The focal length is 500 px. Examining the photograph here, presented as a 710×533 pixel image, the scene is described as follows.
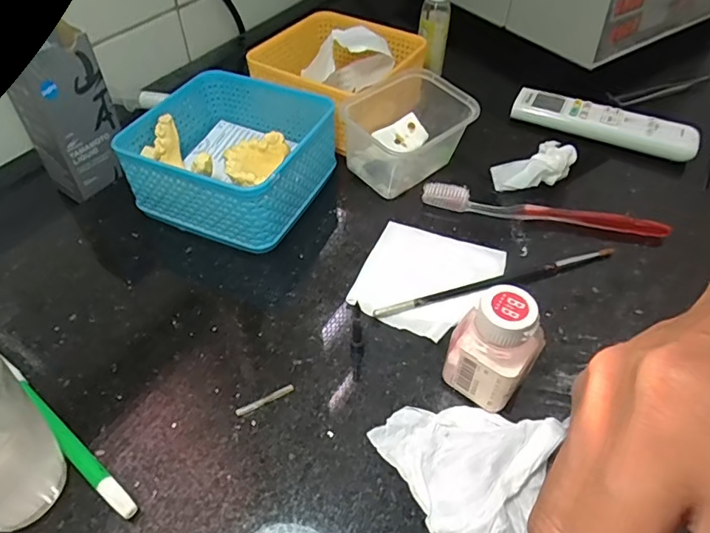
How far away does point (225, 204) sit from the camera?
0.347 metres

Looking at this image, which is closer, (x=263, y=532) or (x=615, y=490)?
(x=615, y=490)

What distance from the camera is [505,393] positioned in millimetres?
272

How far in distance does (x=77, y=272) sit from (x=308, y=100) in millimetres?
219

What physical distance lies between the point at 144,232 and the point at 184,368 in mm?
133

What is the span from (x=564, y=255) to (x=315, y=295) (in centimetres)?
18.9

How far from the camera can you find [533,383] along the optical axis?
1.007 ft

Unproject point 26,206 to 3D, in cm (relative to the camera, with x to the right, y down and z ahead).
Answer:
(-28.5, -5.2, 43.5)

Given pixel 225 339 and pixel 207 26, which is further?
pixel 207 26

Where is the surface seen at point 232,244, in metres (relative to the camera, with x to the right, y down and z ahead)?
(-0.091, -0.016, 0.374)

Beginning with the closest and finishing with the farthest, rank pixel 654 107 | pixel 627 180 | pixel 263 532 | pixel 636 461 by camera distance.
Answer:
pixel 636 461 → pixel 263 532 → pixel 627 180 → pixel 654 107

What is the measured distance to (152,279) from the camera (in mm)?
358

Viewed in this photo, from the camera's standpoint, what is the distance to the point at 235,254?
0.376m

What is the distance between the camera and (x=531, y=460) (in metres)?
0.266

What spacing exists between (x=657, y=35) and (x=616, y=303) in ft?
1.426

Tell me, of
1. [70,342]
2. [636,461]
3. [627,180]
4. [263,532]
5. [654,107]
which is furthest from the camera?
[654,107]

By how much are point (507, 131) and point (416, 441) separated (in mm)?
327

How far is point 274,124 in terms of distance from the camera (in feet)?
1.455

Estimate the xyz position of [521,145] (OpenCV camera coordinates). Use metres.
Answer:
(0.160, -0.117, 0.482)

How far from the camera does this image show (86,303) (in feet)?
1.126

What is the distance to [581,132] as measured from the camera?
1.673ft

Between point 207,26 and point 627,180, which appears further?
point 207,26

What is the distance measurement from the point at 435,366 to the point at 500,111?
0.460m
